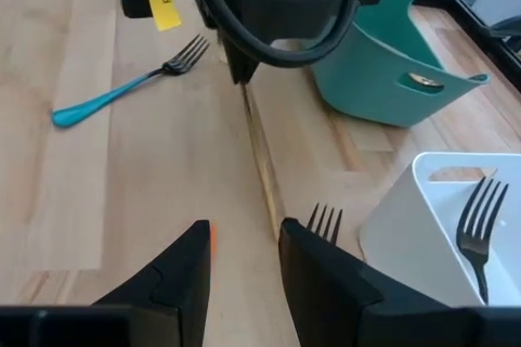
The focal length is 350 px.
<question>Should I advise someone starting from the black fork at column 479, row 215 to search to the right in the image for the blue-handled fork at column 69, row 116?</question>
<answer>no</answer>
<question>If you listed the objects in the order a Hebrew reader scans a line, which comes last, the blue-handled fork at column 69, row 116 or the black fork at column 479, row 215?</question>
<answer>the blue-handled fork</answer>
